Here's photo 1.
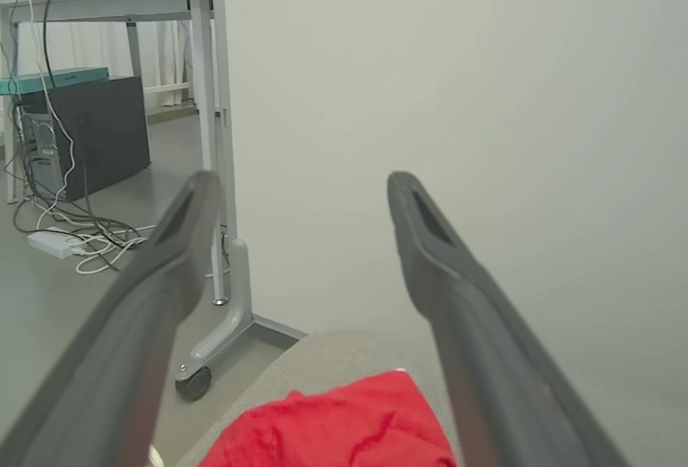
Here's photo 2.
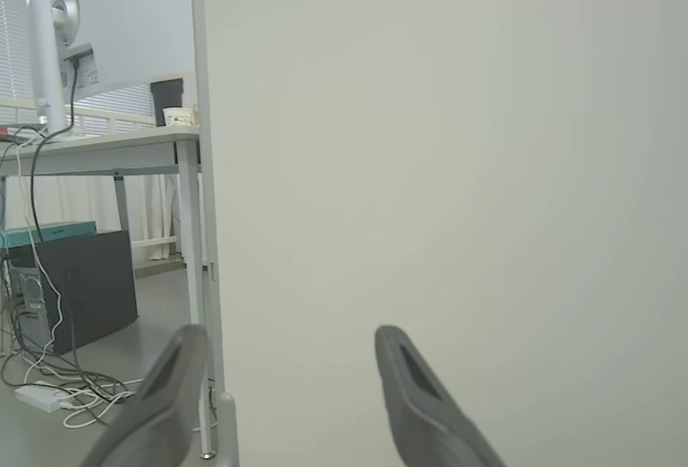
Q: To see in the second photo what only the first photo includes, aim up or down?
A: down
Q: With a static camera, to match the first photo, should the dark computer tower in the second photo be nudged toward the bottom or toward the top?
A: toward the top
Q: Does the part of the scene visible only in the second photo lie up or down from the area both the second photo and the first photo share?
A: up
